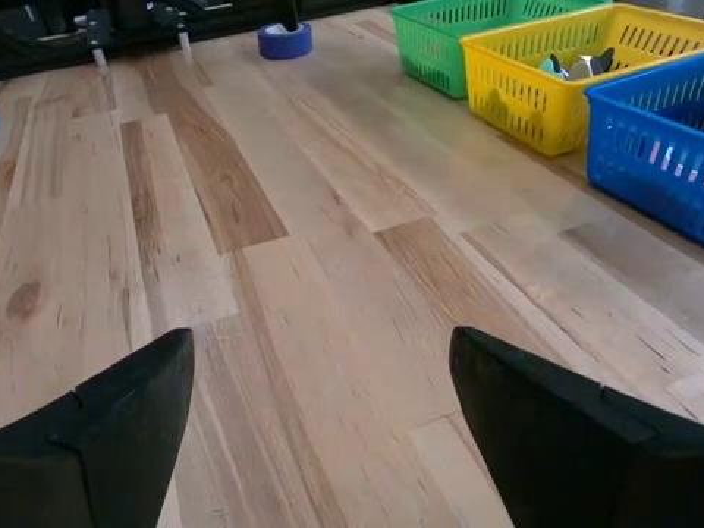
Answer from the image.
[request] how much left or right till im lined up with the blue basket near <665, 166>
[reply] 183 mm to the right
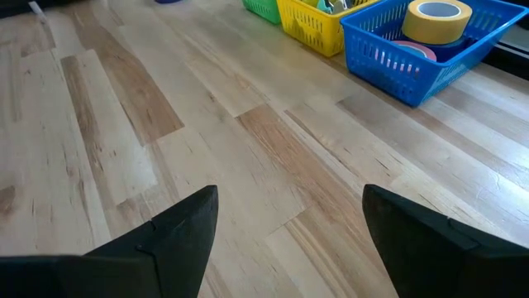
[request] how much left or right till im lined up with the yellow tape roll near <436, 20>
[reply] 156 mm to the right
